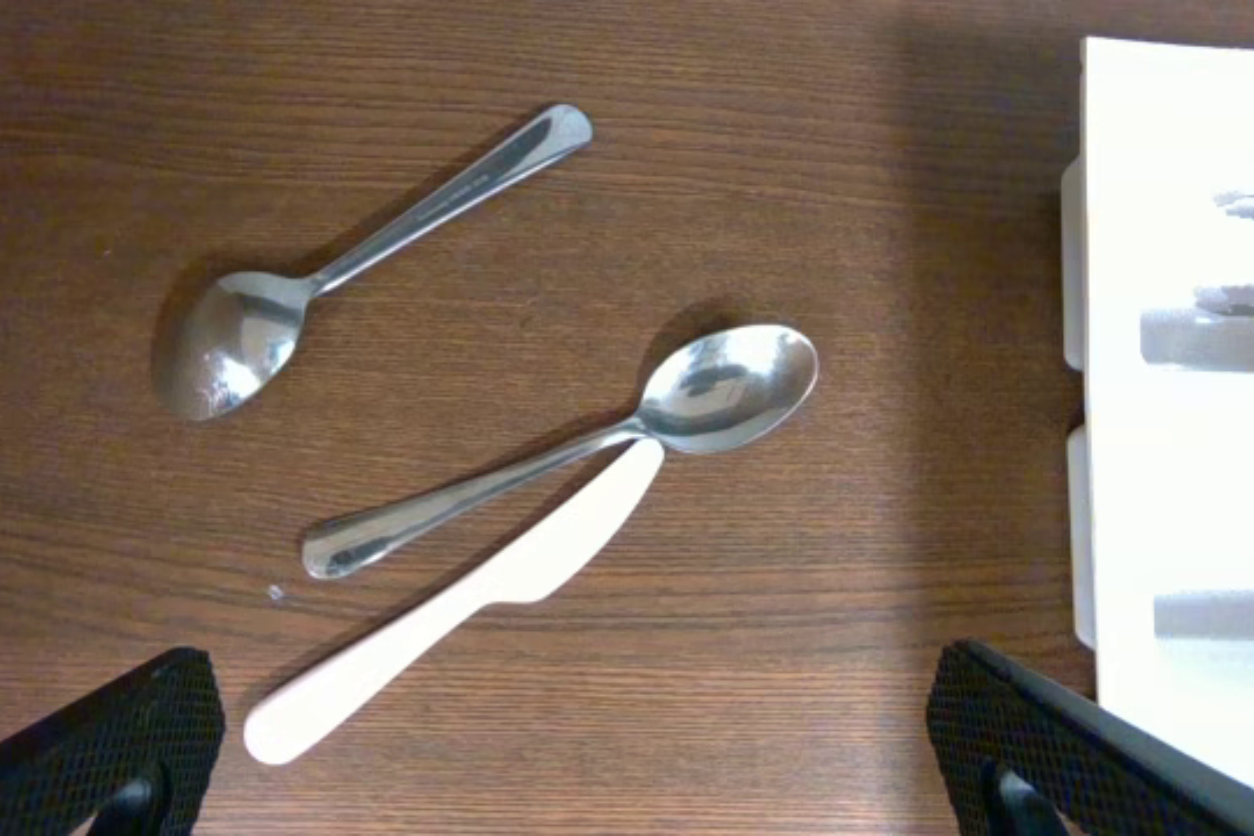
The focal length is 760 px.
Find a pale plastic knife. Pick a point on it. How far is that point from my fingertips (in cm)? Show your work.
Where the fingertips would meet: pixel (573, 687), depth ≈ 9.5 cm
Pale plastic knife: pixel (312, 704), depth ≈ 26.3 cm
Ahead = object depth - fingertip depth = 26.3 - 9.5 = 16.8 cm
Right of the fingertips ≈ -9.3 cm
Down from the fingertips ≈ 6.6 cm
Total distance = √(ahead² + right² + down²) = √(16.8² + (-9.3)² + 6.6²) = 20.3 cm
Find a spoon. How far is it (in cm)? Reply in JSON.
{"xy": [734, 379], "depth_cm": 27.8}
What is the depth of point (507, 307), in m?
0.283
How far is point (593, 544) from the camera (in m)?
0.272
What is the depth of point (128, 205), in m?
0.281
